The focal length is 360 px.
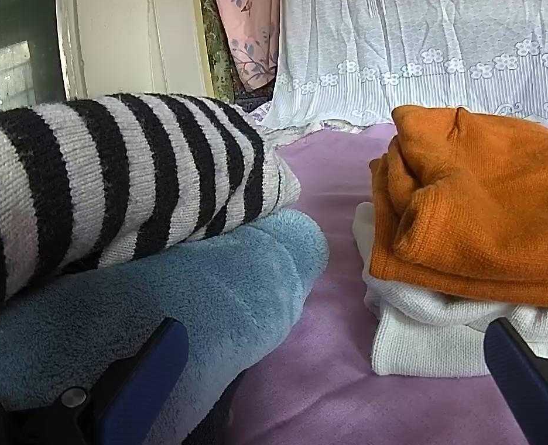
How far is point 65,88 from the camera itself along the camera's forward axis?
4.413 ft

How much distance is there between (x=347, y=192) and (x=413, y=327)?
0.27 metres

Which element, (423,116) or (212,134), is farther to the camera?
(423,116)

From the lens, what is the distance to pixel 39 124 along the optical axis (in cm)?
9.5

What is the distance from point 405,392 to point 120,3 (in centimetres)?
165.5

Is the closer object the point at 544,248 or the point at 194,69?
the point at 544,248

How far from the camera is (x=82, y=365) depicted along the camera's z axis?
0.333 ft

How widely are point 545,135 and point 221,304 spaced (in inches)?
10.15

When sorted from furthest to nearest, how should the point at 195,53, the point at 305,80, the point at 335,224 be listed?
the point at 195,53 → the point at 305,80 → the point at 335,224

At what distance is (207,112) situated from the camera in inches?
7.23

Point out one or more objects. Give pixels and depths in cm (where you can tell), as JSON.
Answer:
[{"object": "window", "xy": [11, 32]}, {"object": "black-and-white striped sweater", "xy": [64, 196], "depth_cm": 10.1}, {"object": "light blue fleece", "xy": [122, 324], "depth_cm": 12.1}, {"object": "folded orange knit", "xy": [503, 213], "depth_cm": 15.1}, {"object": "folded white knit", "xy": [431, 345], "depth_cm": 17.9}]

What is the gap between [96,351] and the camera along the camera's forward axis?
10.8 cm

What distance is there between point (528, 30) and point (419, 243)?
2.255ft

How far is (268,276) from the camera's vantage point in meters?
0.20

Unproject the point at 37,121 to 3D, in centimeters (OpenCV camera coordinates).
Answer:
(-7.8, -3.1, 9.5)

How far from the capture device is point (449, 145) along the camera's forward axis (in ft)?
0.71

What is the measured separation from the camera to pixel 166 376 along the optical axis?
0.10 m

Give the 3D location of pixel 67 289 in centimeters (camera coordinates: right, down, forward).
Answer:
(-7.9, 2.5, 11.8)
